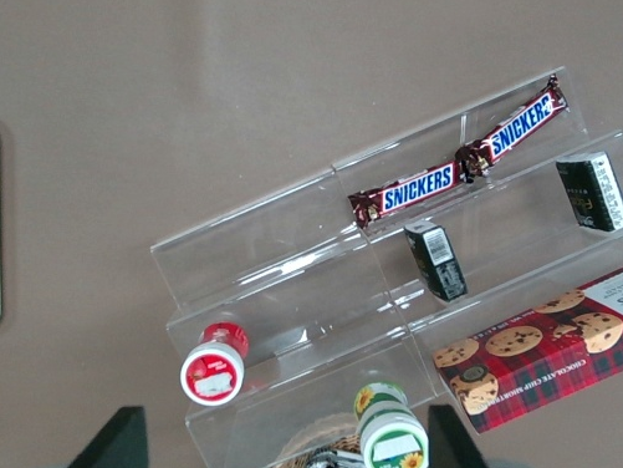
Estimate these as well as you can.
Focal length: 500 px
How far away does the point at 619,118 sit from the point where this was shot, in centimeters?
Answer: about 58.4cm
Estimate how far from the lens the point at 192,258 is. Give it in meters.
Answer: about 0.582m
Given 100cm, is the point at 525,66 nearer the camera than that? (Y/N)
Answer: Y
